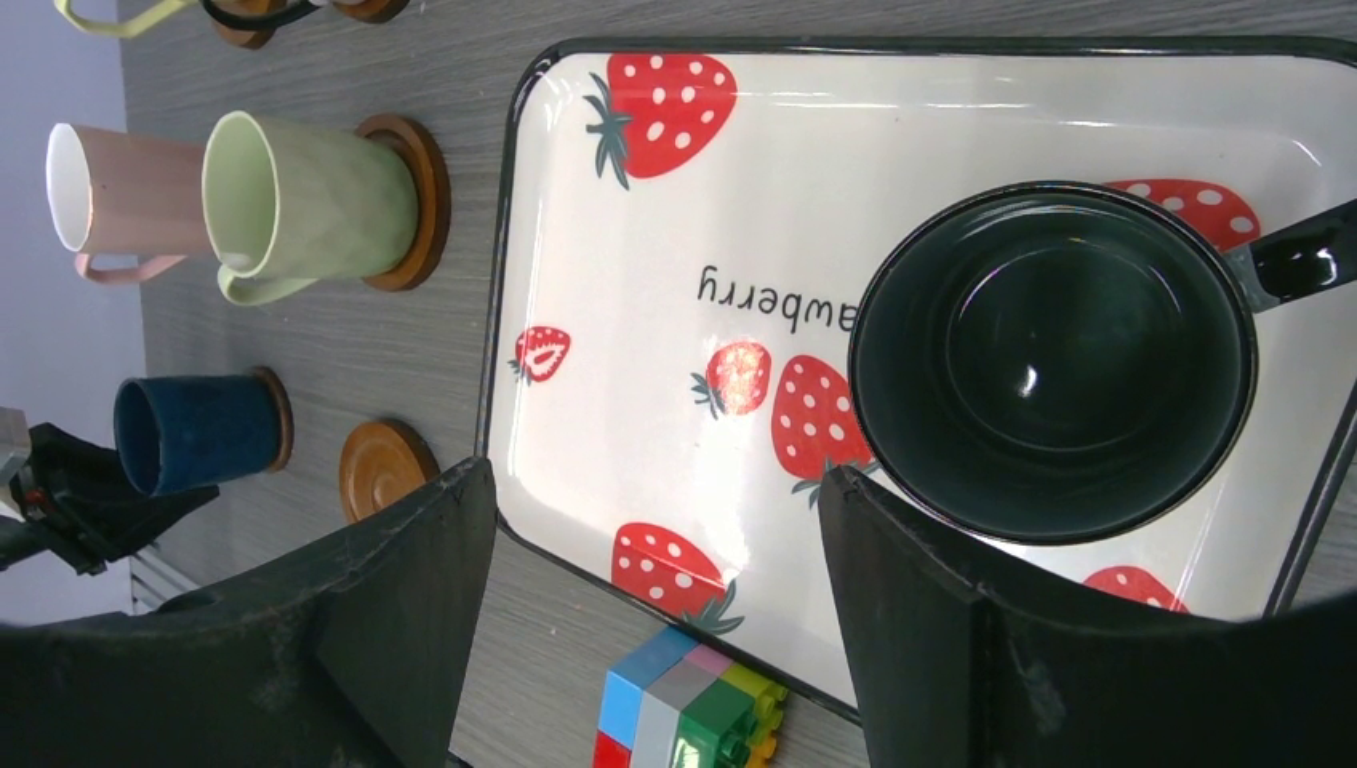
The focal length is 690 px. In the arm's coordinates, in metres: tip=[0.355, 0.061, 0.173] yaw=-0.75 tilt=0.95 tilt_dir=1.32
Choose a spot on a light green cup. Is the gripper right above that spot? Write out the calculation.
Light green cup: at (308, 191)
Where the gripper would land: (878, 412)
Error right in the picture: about -0.275 m
Error up in the picture: about 0.107 m
Picture right, in the arm's axes = (cos(yaw), sin(yaw)) = (cos(-0.75), sin(-0.75)) = (0.732, -0.682)
Picture up, in the arm's axes = (-sin(yaw), cos(yaw)) = (0.682, 0.732)
Move = error right * picture right + error up * picture up = -0.275 * (0.732, -0.682) + 0.107 * (0.682, 0.732) = (-0.128, 0.266) m
New position = tip + move = (0.355, 0.061) + (-0.128, 0.266) = (0.227, 0.327) m
Distance to move = sqrt((-0.128)^2 + 0.266^2) = 0.295 m
Lined up (within 0.02 m)? 0.295 >= 0.02, so no
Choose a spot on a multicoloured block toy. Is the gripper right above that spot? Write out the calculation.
Multicoloured block toy: at (690, 716)
Where the gripper would land: (878, 412)
Error right in the picture: about -0.059 m
Error up in the picture: about -0.123 m
Picture right, in the arm's axes = (cos(yaw), sin(yaw)) = (cos(-0.75), sin(-0.75)) = (0.732, -0.682)
Picture up, in the arm's axes = (-sin(yaw), cos(yaw)) = (0.682, 0.732)
Move = error right * picture right + error up * picture up = -0.059 * (0.732, -0.682) + (-0.123) * (0.682, 0.732) = (-0.127, -0.050) m
New position = tip + move = (0.355, 0.061) + (-0.127, -0.050) = (0.228, 0.011) m
Distance to move = sqrt((-0.127)^2 + (-0.050)^2) = 0.136 m
Lined up (within 0.02 m)? 0.136 >= 0.02, so no
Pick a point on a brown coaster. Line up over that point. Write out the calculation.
Brown coaster: at (388, 128)
Where the gripper would land: (878, 412)
Error right in the picture: about -0.302 m
Error up in the picture: about 0.160 m
Picture right, in the arm's axes = (cos(yaw), sin(yaw)) = (cos(-0.75), sin(-0.75)) = (0.732, -0.682)
Picture up, in the arm's axes = (-sin(yaw), cos(yaw)) = (0.682, 0.732)
Move = error right * picture right + error up * picture up = -0.302 * (0.732, -0.682) + 0.160 * (0.682, 0.732) = (-0.112, 0.323) m
New position = tip + move = (0.355, 0.061) + (-0.112, 0.323) = (0.243, 0.384) m
Distance to move = sqrt((-0.112)^2 + 0.323^2) = 0.342 m
Lined up before moving (within 0.02 m)? 0.342 >= 0.02, so no
